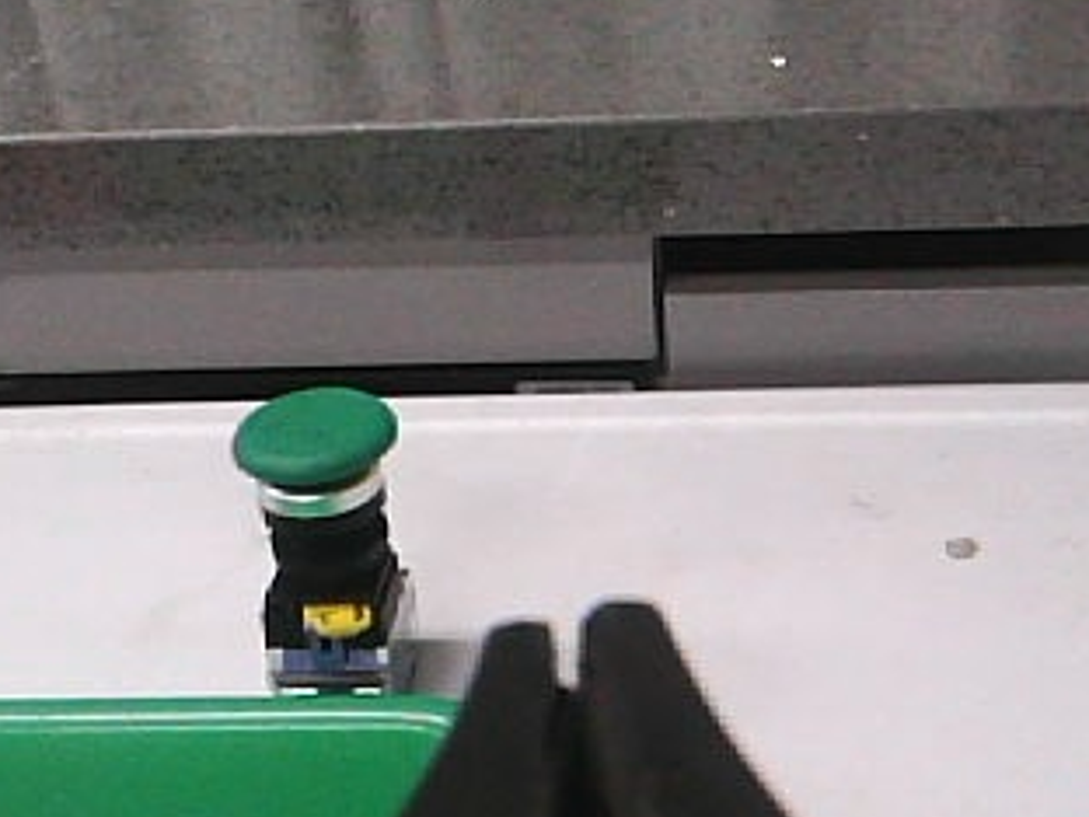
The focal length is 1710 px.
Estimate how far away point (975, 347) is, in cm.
55.7
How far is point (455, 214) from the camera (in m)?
0.536
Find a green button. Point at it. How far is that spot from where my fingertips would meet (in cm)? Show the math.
Where the fingertips would meet: pixel (602, 745), depth ≈ 11.7 cm
Green button: pixel (315, 438), depth ≈ 39.7 cm
Forward = object depth − fingertip depth = 39.7 − 11.7 = 28.0 cm
Right of the fingertips ≈ -5.9 cm
Down from the fingertips ≈ 0.6 cm
Total distance = √(forward² + right² + down²) = √(28.0² + (-5.9)² + 0.6²) = 28.6 cm
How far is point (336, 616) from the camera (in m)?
0.401
